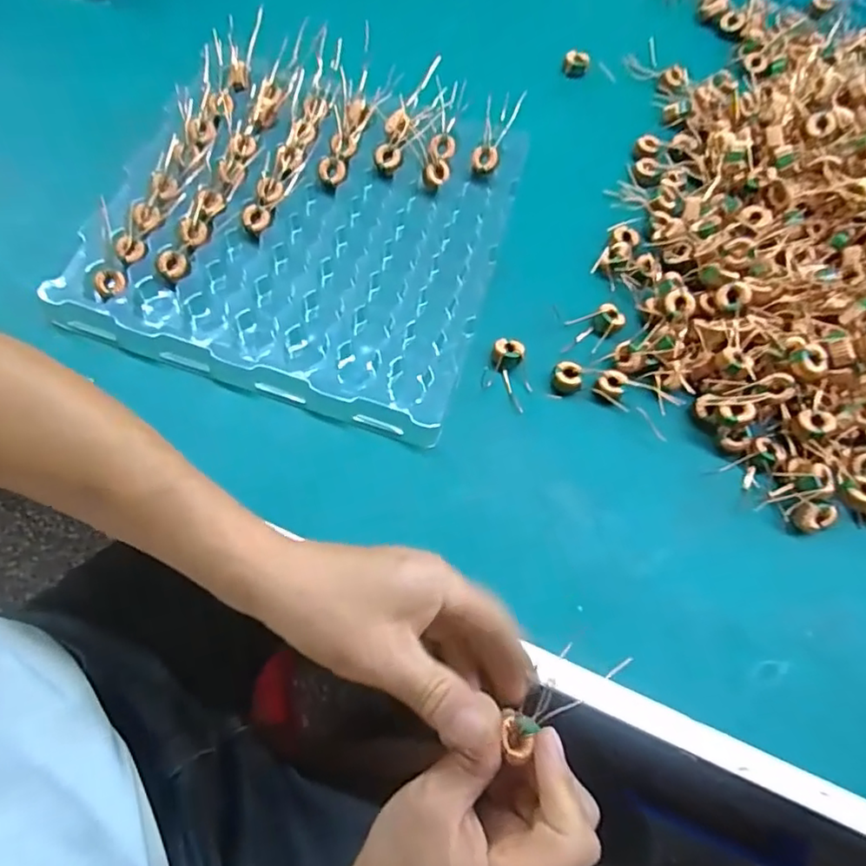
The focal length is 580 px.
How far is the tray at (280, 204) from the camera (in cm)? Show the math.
Endpoints: (37, 290), (442, 425)
Real size ~ 32.7 cm
Size in the image = sqrt((442 - 37)**2 + (425 - 290)**2) = 427 px
Distance = focal length * real size / size in the image = 580 * 32.7 / 427 = 44.4 cm
